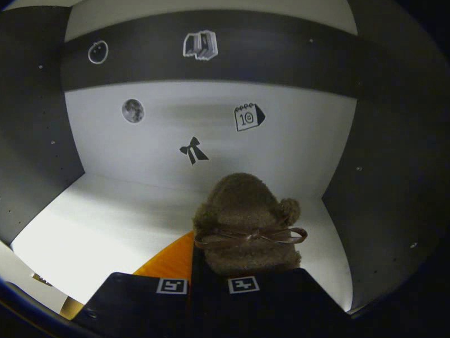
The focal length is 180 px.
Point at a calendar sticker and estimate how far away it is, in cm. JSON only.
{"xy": [249, 116], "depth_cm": 22.9}
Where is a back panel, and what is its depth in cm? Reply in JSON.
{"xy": [292, 149], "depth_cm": 24.0}
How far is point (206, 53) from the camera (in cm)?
19.7
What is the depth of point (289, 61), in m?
0.18
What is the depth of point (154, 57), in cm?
20.7
